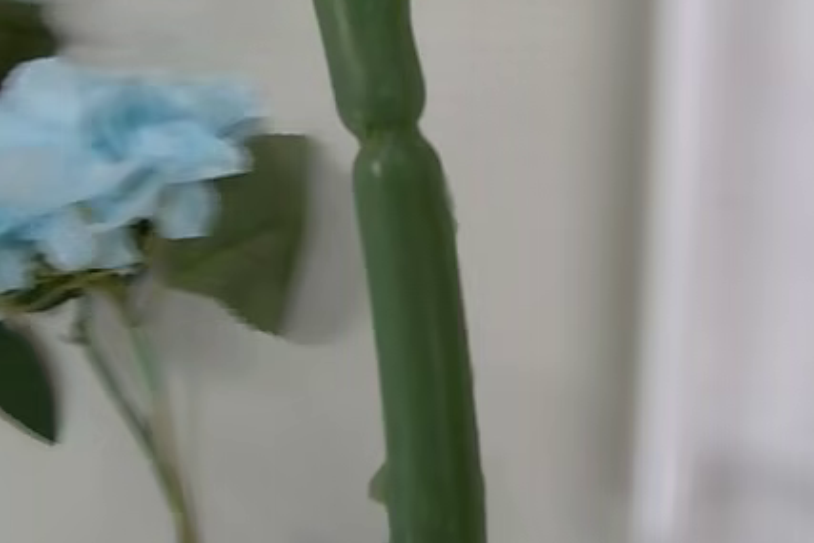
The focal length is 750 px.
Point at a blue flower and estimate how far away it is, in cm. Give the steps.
Position in the image: (60, 162)
Endpoints: (115, 75), (115, 267)
Size in pixels = 267 - 75 = 192 px
True size ≈ 7.7 cm
Distance from the camera = focal length · true size / size in pixels = 750 · 7.7 / 192 = 30.1 cm
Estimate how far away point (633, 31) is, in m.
0.244
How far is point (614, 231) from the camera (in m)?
0.256
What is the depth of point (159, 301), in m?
0.358
